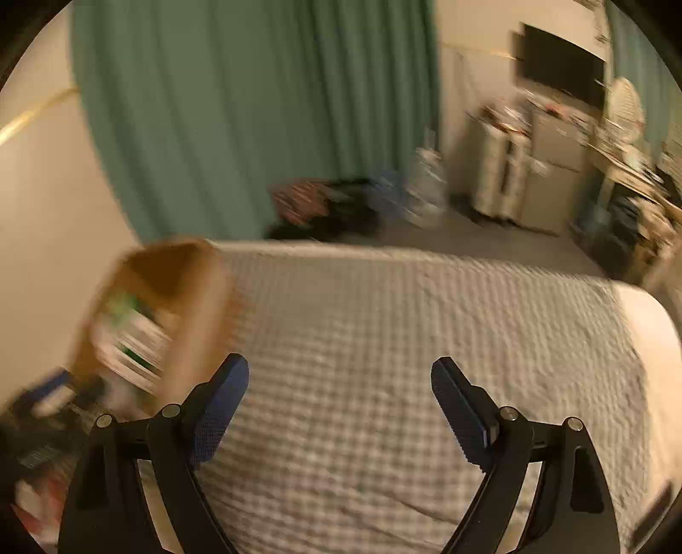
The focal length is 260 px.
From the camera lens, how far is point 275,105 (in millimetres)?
1199

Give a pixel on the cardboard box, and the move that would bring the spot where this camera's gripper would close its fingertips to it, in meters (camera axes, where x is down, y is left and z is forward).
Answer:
(171, 307), offset (0.004, 0.322, 0.291)

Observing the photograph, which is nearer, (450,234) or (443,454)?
(443,454)

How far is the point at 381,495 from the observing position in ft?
0.707

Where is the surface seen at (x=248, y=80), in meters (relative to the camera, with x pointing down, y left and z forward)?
(-0.980, 0.442, 0.909)

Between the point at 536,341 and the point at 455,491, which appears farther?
the point at 536,341

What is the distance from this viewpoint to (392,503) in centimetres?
20.7

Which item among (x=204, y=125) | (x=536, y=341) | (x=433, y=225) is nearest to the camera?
(x=536, y=341)

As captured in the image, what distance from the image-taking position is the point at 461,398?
0.260 feet

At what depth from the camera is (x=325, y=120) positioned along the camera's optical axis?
1.644 m

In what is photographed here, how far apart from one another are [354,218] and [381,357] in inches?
49.35

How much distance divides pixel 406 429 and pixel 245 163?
3.916 ft

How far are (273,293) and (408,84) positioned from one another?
5.715 ft

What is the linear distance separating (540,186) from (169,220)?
1863 millimetres

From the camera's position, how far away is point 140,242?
2.218 ft

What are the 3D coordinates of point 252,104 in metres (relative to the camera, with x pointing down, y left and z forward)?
(-0.885, 0.429, 1.004)

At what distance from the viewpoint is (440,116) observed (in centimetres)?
140.7

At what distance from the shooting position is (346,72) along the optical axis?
1374 millimetres
